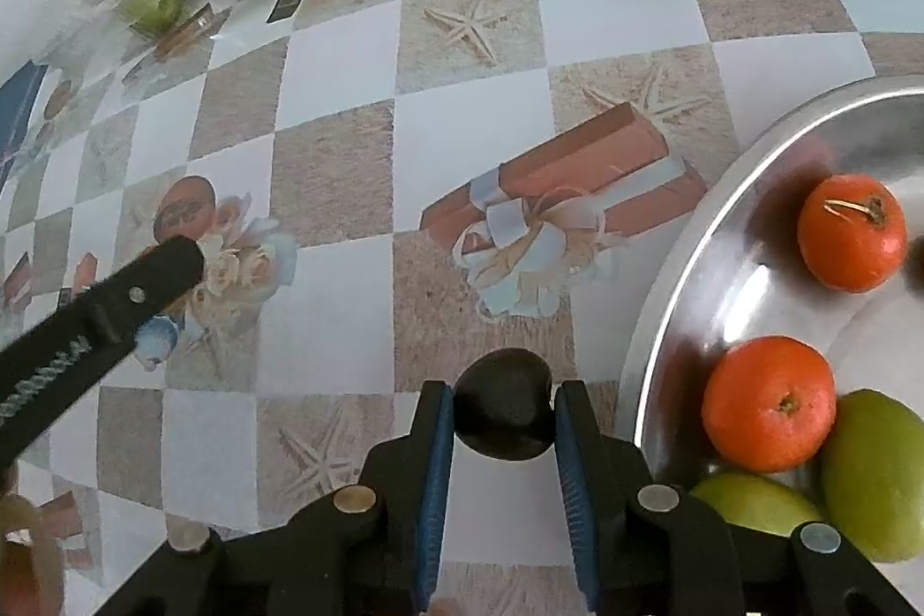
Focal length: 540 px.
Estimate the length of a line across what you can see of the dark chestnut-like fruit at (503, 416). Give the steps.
True span ≈ 2.6 cm
Edge pixels: (502, 349), (505, 461)
Span in pixels = sqrt((505 - 502)^2 + (461 - 349)^2) = 112 px
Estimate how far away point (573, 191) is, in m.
0.187
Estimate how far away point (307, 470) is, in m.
0.188
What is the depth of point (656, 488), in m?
0.079
